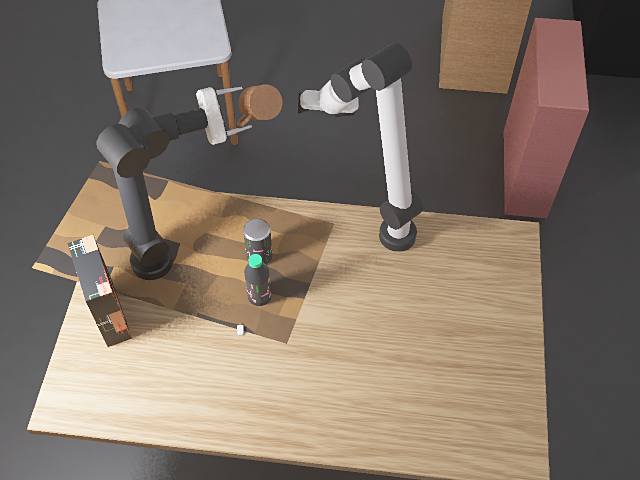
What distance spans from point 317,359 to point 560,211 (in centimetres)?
144.7

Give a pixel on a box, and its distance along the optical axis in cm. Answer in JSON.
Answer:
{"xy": [99, 290], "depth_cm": 174.4}

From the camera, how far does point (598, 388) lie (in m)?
2.570

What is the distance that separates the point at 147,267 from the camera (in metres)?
1.995

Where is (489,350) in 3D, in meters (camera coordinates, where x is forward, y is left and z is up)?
(1.904, -0.400, -0.261)

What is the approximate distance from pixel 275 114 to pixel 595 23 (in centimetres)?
184.9

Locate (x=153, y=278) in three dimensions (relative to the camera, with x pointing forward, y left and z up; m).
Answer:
(2.005, 0.414, -0.096)

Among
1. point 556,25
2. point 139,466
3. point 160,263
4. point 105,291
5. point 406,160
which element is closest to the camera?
point 105,291

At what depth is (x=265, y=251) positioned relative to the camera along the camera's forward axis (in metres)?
1.988

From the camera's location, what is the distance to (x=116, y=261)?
2.047 m

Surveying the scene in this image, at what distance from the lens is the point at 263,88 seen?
1.831 meters

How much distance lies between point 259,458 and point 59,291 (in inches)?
51.09

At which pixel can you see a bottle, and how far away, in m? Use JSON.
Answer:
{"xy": [257, 281], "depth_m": 1.878}

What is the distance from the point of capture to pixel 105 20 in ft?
9.432

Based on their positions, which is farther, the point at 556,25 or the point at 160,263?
the point at 556,25

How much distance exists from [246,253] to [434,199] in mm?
1164

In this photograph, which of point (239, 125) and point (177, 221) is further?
point (177, 221)

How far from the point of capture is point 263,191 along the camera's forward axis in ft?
9.909

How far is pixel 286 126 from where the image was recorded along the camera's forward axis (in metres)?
3.204
